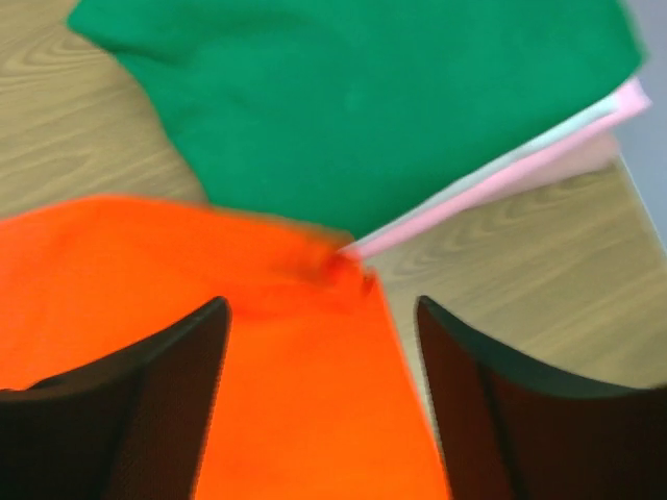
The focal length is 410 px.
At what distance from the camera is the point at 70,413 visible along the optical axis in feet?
0.208

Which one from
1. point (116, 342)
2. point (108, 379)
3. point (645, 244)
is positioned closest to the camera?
point (108, 379)

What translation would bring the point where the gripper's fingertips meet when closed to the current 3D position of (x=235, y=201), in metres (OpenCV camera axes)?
(-0.050, -0.047, 0.076)

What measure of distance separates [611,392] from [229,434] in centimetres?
24.5

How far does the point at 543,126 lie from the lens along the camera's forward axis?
0.215 m

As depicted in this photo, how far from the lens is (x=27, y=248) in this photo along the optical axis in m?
0.248

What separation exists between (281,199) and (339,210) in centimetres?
3.1

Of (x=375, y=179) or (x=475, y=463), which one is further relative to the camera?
(x=375, y=179)

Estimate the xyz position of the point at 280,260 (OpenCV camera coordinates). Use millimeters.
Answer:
(-34, 5, 248)

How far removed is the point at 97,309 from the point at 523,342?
11.47 inches

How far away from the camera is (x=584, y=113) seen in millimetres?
238

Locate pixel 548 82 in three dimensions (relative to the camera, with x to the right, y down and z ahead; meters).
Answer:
(0.111, -0.088, 0.211)

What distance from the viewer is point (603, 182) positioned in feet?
1.030

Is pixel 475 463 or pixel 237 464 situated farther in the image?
pixel 237 464

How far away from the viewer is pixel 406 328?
11.36 inches

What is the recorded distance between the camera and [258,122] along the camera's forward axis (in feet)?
0.710

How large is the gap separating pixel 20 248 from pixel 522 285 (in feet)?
1.103

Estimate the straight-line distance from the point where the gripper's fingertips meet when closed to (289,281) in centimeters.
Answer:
11.0

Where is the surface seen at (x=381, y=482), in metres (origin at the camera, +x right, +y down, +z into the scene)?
(0.030, 0.154, 0.271)

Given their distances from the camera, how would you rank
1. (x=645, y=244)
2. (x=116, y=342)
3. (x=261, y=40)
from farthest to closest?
(x=645, y=244), (x=116, y=342), (x=261, y=40)

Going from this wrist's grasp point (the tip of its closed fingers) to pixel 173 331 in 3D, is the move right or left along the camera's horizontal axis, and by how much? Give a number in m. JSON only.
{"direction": "left", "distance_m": 0.038}

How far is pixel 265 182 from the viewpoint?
220mm

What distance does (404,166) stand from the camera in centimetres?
20.8

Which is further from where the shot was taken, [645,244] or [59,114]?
[645,244]

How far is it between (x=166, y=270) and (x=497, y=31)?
235 mm

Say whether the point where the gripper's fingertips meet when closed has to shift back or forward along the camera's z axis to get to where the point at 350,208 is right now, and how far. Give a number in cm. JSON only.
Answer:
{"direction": "forward", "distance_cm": 6.8}

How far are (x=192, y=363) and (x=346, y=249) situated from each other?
0.143 m
